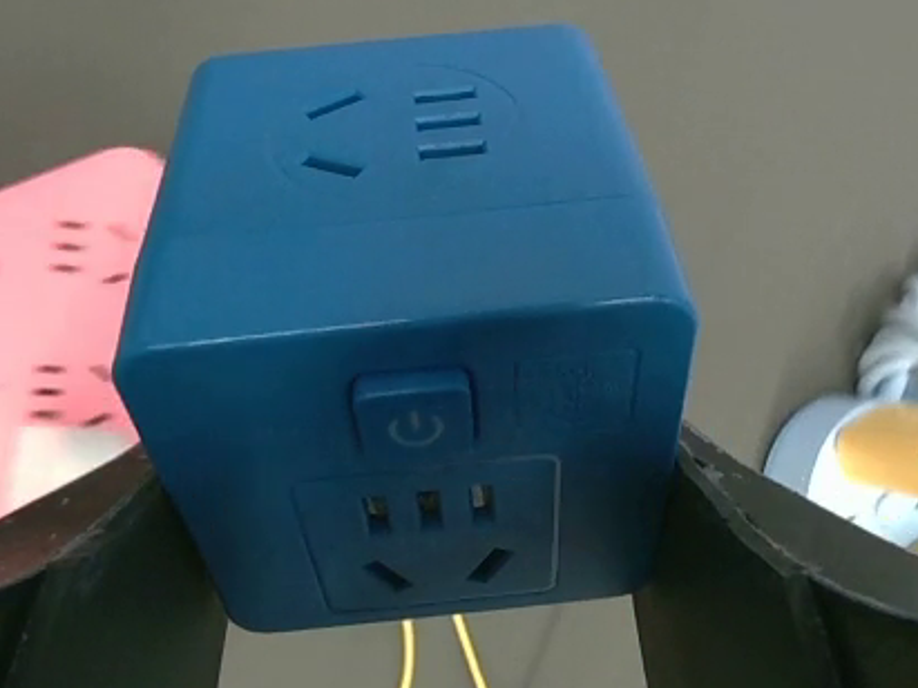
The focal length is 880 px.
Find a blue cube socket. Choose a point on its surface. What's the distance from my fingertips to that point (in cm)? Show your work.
Where the fingertips would meet: pixel (438, 410), depth ≈ 14.9 cm
Blue cube socket: pixel (407, 345), depth ≈ 8.5 cm
Ahead = object depth - fingertip depth = 8.5 - 14.9 = -6.4 cm
Right of the fingertips ≈ -0.1 cm
Down from the fingertips ≈ -1.5 cm
Total distance = sqrt(ahead^2 + right^2 + down^2) = sqrt((-6.4)^2 + (-0.1)^2 + (-1.5)^2) = 6.6 cm
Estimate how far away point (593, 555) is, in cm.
11.3
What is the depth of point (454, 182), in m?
0.10
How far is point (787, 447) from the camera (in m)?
0.40
